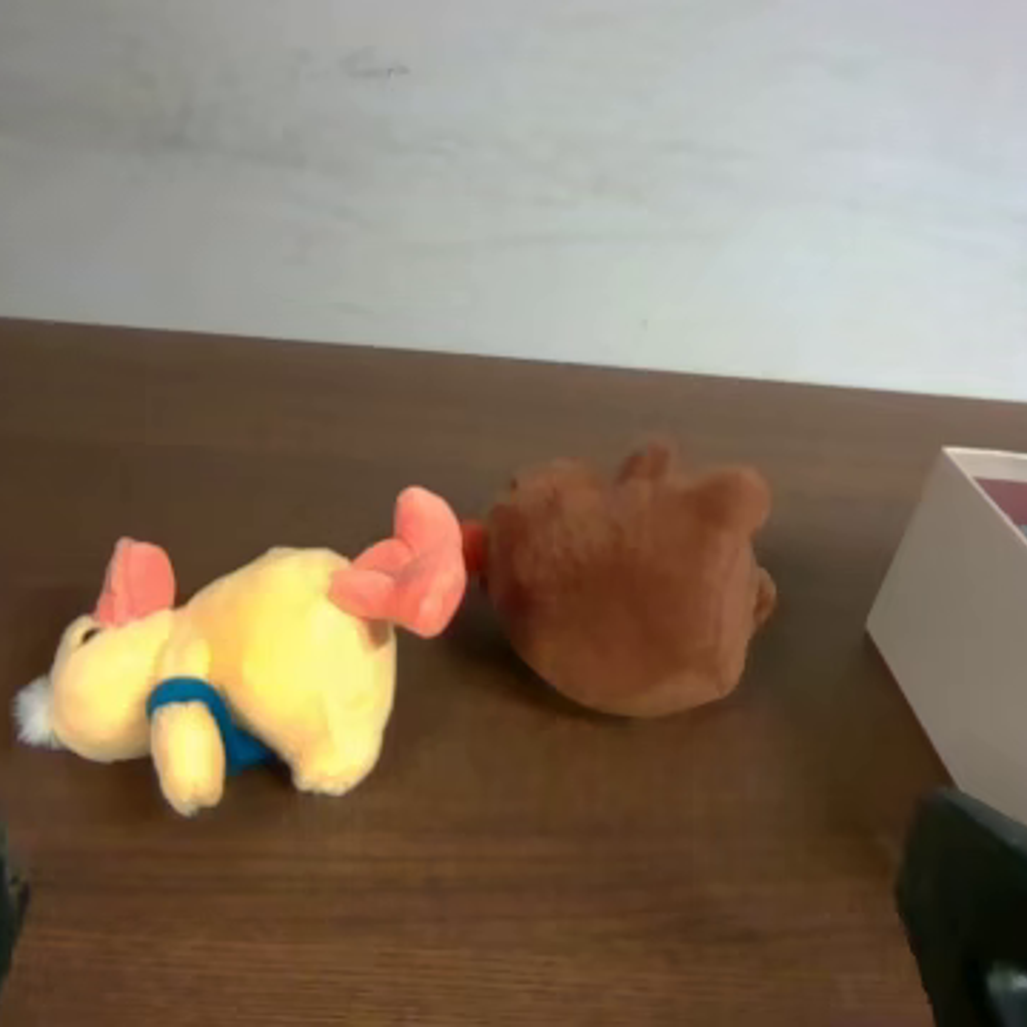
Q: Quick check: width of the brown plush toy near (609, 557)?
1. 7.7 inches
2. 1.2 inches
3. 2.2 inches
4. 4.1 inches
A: 4. 4.1 inches
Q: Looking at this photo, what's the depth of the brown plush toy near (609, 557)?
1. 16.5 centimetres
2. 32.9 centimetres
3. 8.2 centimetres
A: 2. 32.9 centimetres
